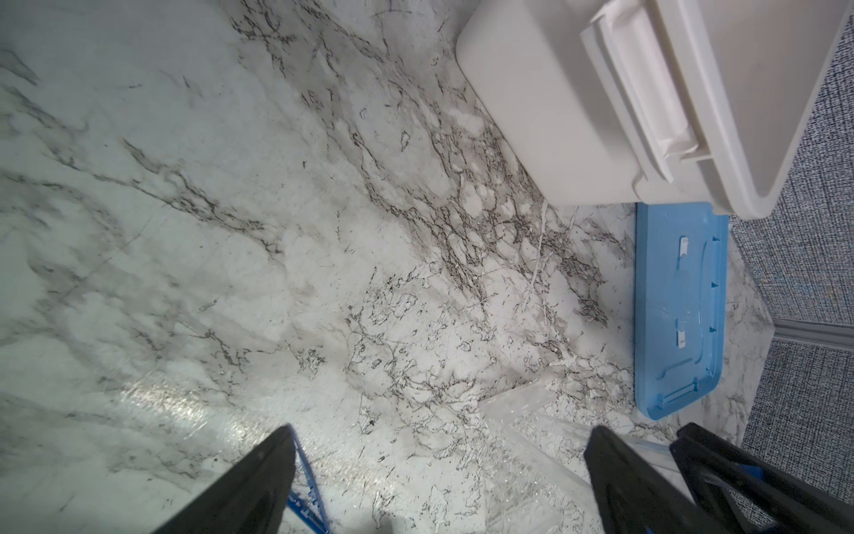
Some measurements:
How much does the wrist need to advance for the fingertips to be even with the white tub at (554, 116)?
(a) 3.9 in
(b) 8.1 in
(c) 1.9 in
b
Determine the left-right offset of the white tub at (554, 116) from the fingertips.
(a) 3.8 in right
(b) 3.8 in left
a
how much up/down does the arm need to go, in the gripper frame, to face the white tub at (554, 116) straight on
(a) 3.4 in down
(b) 3.4 in up
b
